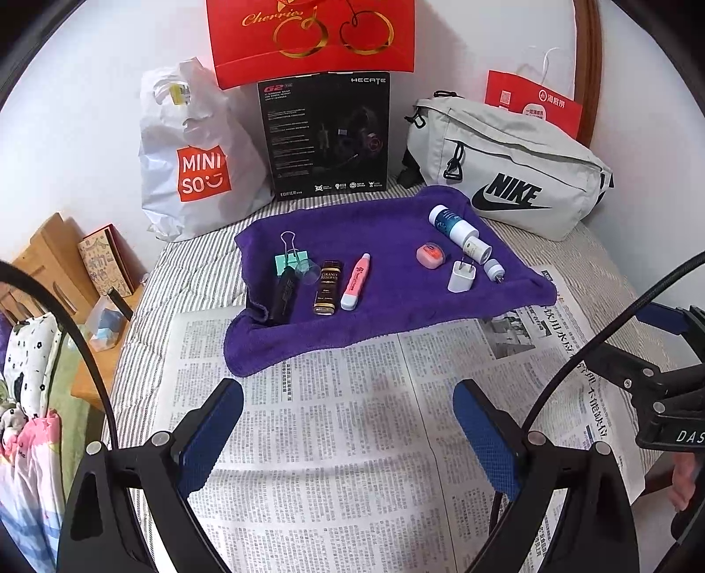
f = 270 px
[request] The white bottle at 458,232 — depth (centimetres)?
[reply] 34.0 centimetres from the camera.
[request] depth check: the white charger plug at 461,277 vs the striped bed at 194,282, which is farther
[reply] The striped bed is farther.
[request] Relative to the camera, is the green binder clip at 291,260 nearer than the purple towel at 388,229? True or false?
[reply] True.
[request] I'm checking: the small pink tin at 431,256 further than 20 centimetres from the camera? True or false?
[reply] True.
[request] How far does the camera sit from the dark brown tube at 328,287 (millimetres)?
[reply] That's 306 millimetres.
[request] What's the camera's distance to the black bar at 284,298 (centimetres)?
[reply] About 29.1 centimetres from the camera.
